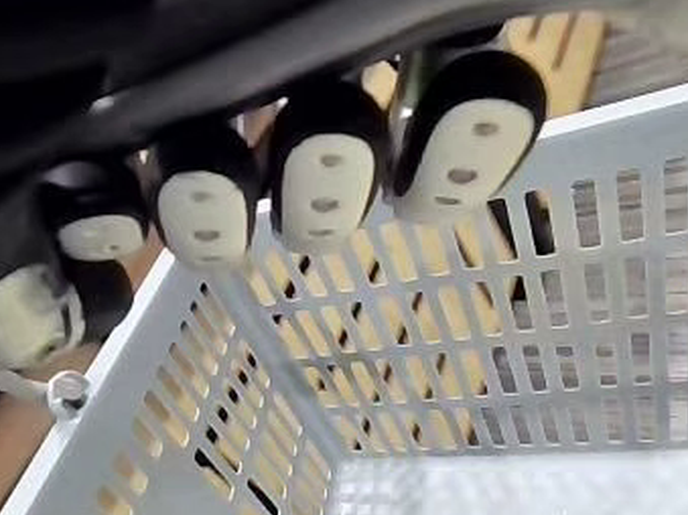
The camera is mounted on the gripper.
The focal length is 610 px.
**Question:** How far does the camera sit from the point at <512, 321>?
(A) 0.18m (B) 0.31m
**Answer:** B

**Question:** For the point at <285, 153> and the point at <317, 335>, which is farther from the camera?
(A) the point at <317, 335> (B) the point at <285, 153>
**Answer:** A

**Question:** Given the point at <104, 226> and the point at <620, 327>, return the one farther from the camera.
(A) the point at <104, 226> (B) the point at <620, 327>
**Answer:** B

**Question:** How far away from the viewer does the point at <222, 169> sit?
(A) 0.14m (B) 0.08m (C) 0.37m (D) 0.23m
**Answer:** B

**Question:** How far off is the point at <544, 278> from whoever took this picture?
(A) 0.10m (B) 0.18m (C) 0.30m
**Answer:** C

